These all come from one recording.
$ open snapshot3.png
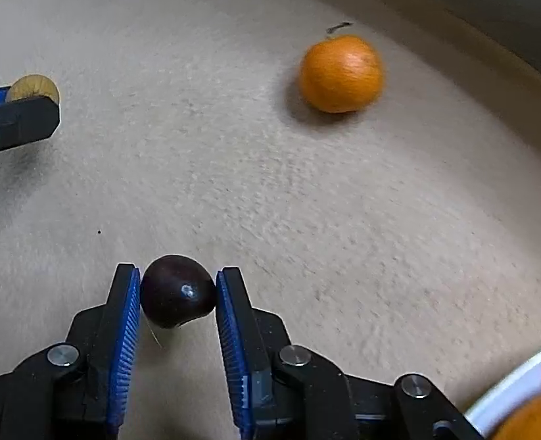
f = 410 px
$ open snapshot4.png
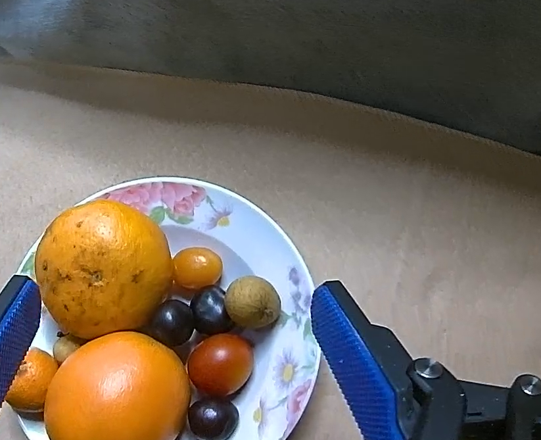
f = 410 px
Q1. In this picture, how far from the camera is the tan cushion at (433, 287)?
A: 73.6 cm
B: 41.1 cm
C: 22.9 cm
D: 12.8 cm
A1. C: 22.9 cm

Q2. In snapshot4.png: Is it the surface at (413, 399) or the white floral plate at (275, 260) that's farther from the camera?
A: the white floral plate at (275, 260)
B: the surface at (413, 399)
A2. A: the white floral plate at (275, 260)

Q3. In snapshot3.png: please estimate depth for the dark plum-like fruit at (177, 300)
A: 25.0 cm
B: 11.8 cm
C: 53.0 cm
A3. B: 11.8 cm

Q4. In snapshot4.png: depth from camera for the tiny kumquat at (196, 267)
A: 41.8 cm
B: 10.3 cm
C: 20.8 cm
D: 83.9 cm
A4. C: 20.8 cm

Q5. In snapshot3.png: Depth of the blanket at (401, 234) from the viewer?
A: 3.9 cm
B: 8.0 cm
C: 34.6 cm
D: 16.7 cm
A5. D: 16.7 cm

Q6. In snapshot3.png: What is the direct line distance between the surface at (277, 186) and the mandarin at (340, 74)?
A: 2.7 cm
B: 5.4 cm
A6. B: 5.4 cm

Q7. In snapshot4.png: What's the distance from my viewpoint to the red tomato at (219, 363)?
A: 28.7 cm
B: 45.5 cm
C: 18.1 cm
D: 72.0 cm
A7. C: 18.1 cm

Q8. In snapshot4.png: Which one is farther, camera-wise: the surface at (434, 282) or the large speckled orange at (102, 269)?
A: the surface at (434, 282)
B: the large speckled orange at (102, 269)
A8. A: the surface at (434, 282)

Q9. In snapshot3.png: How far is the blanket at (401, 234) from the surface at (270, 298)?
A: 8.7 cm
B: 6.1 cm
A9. B: 6.1 cm

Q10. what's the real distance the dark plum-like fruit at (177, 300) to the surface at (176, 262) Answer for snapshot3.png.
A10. 1.3 cm

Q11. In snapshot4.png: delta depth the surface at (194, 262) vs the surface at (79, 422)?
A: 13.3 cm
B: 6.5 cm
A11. B: 6.5 cm

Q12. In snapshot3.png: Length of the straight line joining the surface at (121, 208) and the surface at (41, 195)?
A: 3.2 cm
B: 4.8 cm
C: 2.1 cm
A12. B: 4.8 cm

